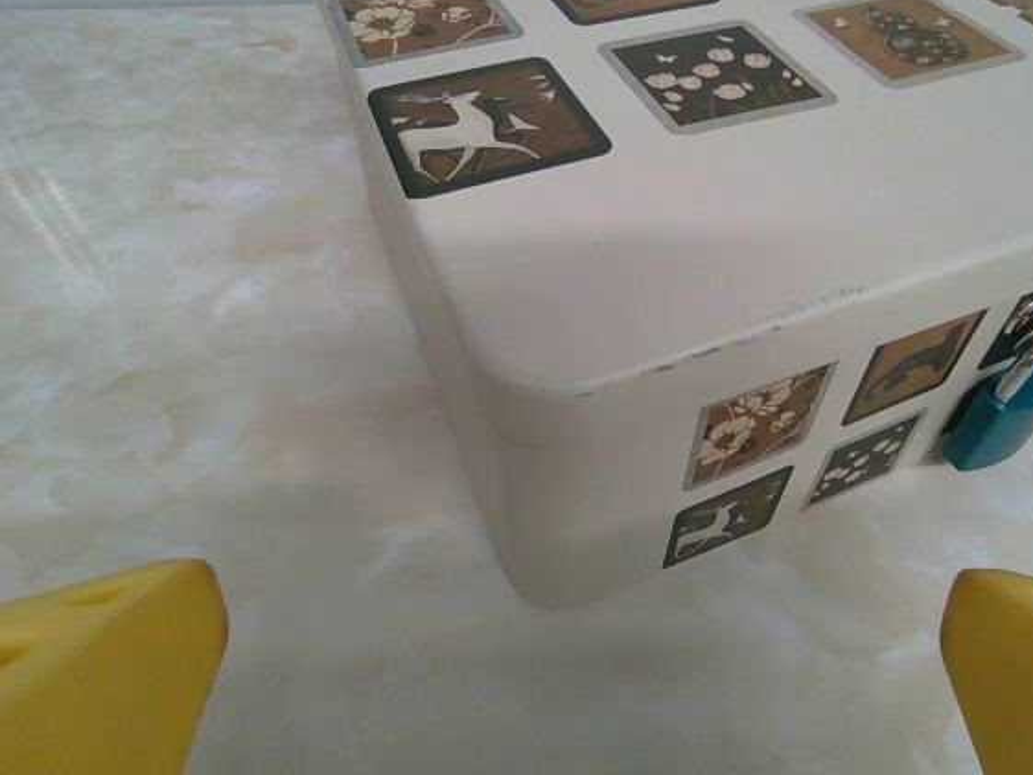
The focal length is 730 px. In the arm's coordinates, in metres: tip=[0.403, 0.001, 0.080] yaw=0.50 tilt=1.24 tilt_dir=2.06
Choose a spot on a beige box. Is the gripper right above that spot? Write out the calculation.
Beige box: pixel (737, 243)
Spot straight below the gripper: (568, 754)
Offset right in the picture ≈ 0.023 m
Offset up in the picture ≈ 0.053 m
Picture right, in the arm's axes = (cos(yaw), sin(yaw)) = (cos(0.50), sin(0.50)) = (0.878, 0.479)
Picture up, in the arm's axes = (-sin(yaw), cos(yaw)) = (-0.479, 0.878)
Move = offset right * picture right + offset up * picture up = 0.023 * (0.878, 0.479) + 0.053 * (-0.479, 0.878) = (-0.005, 0.058) m
New position = tip + move = (0.403, 0.001) + (-0.005, 0.058) = (0.398, 0.059) m
Distance to move = sqrt((-0.005)^2 + 0.058^2) = 0.058 m
Lined up (within 0.02 m)? 0.058 >= 0.02, so no
